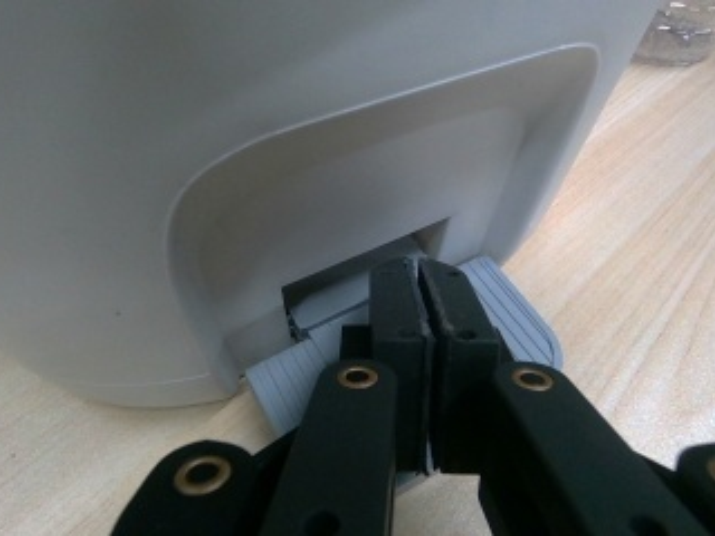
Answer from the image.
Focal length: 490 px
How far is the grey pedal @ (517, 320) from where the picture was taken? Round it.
10 centimeters.
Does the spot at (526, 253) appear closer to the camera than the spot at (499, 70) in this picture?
No.
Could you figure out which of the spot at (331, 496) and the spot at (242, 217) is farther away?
The spot at (242, 217).
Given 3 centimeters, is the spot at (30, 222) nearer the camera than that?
No.
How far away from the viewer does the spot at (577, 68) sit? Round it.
8 centimeters.
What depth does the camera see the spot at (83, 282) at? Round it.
7 centimeters.
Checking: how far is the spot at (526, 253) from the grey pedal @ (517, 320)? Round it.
5 centimeters.
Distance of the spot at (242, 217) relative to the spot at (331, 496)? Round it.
4 centimeters.
